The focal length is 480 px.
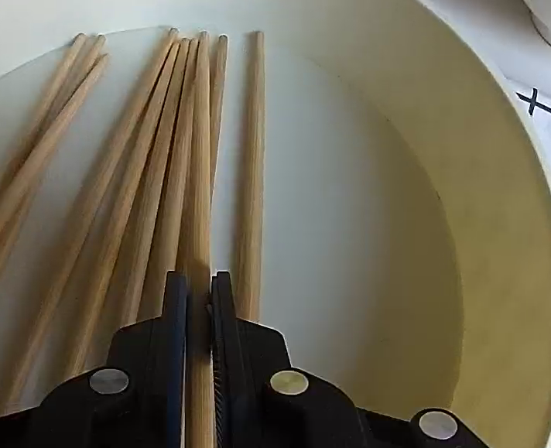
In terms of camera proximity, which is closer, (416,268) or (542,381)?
(542,381)

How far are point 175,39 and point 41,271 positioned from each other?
124 millimetres

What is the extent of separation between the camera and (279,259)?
0.553ft

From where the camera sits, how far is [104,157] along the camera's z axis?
0.18 metres

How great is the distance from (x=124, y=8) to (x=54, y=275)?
132 mm

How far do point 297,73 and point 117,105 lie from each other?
0.08 metres

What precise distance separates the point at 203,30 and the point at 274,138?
6.8 centimetres

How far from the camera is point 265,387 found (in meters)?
0.08

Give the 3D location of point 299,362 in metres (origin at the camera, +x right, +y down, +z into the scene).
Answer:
(0.009, 0.046, 0.154)

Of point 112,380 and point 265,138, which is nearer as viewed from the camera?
point 112,380

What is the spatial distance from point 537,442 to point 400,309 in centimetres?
7.5

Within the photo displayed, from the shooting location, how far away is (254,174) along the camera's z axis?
180mm

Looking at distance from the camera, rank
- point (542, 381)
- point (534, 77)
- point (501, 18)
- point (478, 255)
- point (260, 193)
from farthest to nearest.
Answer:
point (501, 18) → point (534, 77) → point (260, 193) → point (478, 255) → point (542, 381)

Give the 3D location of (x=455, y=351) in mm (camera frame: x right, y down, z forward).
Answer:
(64, 45, 154)

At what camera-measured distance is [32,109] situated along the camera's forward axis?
0.20m

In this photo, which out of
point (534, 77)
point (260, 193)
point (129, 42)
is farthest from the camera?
point (534, 77)

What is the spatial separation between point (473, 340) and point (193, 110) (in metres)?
0.14

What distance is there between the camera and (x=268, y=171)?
0.601 feet

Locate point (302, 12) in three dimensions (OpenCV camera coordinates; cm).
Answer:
(1.4, -8.7, 18.5)

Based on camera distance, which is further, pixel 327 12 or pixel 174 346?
pixel 327 12

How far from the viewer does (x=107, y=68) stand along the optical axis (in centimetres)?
20.7

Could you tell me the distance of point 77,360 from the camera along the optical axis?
0.15 metres

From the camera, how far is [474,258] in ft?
0.51
